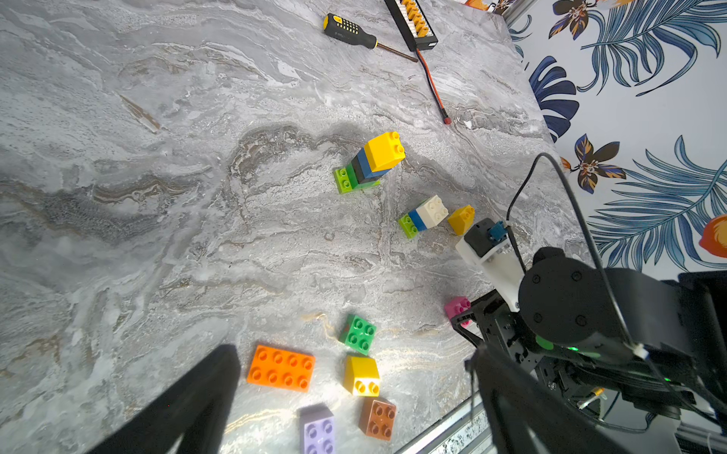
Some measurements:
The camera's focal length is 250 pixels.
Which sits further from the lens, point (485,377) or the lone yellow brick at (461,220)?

the lone yellow brick at (461,220)

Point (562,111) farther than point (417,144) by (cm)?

about 24.0 centimetres

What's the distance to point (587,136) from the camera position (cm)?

about 63.9 centimetres

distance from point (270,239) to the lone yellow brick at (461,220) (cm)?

about 28.9 centimetres

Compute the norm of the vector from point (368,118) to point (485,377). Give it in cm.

about 37.1 centimetres

